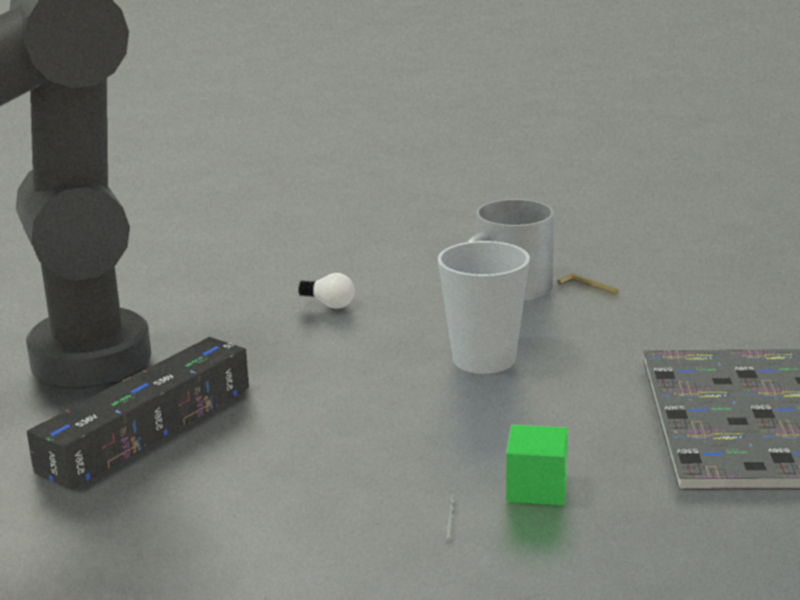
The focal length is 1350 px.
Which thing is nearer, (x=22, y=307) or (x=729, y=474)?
(x=729, y=474)

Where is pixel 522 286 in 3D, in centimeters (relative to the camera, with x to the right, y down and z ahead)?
(10.8, -1.2, 119.1)

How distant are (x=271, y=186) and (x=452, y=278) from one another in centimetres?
57.7

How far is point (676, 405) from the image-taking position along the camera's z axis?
1127 mm

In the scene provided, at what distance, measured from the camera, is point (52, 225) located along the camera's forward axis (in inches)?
45.26

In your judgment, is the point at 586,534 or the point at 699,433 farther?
the point at 699,433

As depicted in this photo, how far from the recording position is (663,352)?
121.8 cm

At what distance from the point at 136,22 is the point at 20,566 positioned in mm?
1814

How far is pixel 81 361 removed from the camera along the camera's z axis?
119.8 centimetres

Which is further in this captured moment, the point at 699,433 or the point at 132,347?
the point at 132,347

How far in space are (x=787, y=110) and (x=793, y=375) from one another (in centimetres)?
86.4

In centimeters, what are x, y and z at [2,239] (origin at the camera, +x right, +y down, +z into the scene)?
(-45.8, -7.0, 156.0)

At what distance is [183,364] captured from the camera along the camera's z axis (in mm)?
1161

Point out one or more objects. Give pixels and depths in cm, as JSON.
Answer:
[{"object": "cube", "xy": [536, 465], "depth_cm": 100.2}, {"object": "hex key", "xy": [587, 282], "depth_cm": 138.7}]

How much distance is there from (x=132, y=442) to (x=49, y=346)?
0.549 feet

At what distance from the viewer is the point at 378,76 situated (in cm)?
218.1

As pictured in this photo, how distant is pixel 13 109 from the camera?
6.782 feet

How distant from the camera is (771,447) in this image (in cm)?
106.1
